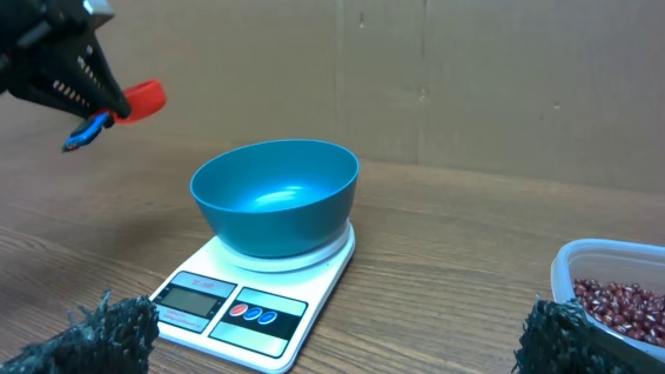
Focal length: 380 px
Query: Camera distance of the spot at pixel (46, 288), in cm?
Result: About 40.4 centimeters
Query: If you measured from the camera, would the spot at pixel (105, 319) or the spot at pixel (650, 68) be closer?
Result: The spot at pixel (105, 319)
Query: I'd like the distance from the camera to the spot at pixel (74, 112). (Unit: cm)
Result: About 33.5 centimeters
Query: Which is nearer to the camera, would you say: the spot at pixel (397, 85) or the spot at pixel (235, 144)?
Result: The spot at pixel (397, 85)
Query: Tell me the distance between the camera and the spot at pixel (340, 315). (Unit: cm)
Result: About 34.5 centimeters
